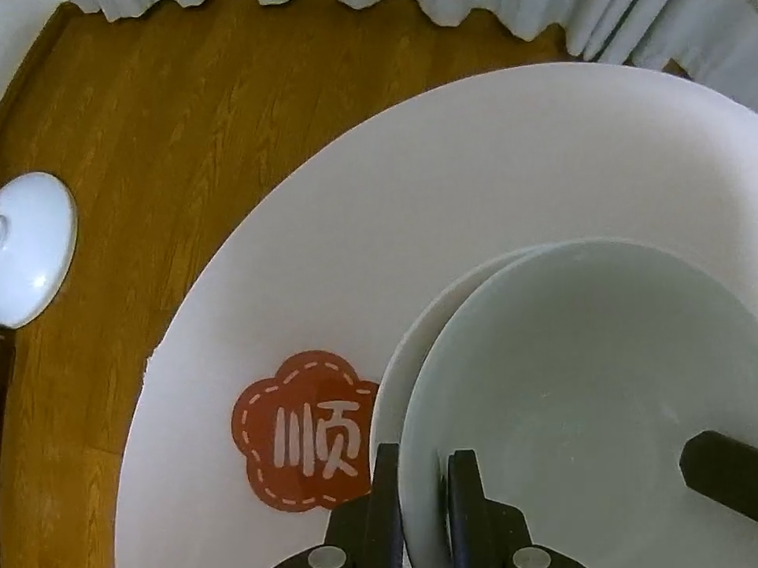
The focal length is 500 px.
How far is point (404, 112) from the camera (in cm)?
26.1
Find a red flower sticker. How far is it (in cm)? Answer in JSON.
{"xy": [301, 423], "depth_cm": 21.9}
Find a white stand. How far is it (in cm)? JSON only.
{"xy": [20, 246], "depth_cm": 84.0}
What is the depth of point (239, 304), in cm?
22.8
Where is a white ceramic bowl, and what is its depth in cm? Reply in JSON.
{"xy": [593, 355], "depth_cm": 15.4}
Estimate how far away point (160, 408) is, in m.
0.215
